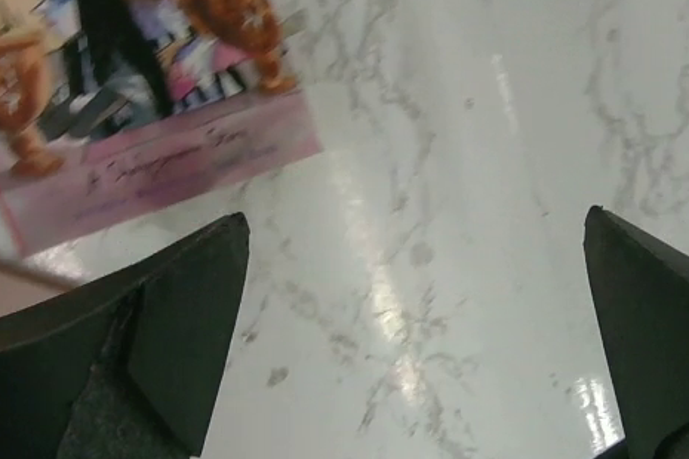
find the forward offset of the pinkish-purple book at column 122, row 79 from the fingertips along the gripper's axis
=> 10 cm
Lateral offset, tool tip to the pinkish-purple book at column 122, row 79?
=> 12 cm left
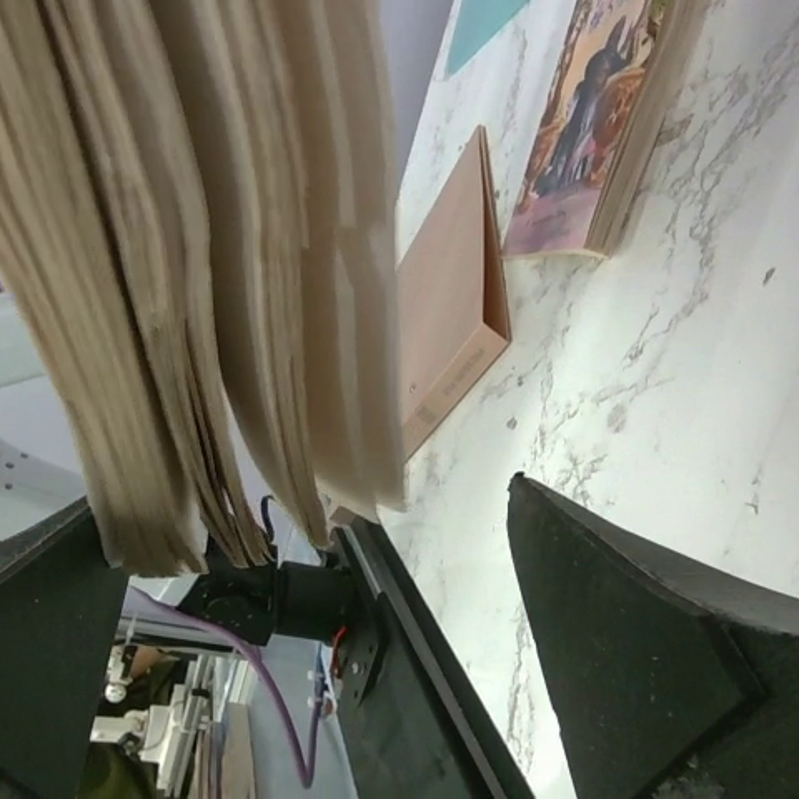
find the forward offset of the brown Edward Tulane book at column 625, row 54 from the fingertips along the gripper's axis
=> 25 cm
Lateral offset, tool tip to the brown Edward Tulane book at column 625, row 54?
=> 15 cm right
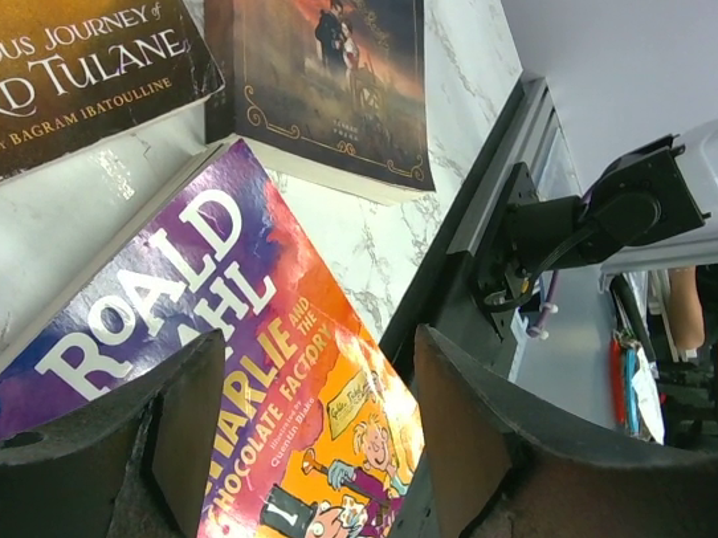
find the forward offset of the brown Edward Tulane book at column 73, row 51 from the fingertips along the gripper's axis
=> 7 cm
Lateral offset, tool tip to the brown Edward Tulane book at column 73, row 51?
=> 7 cm left
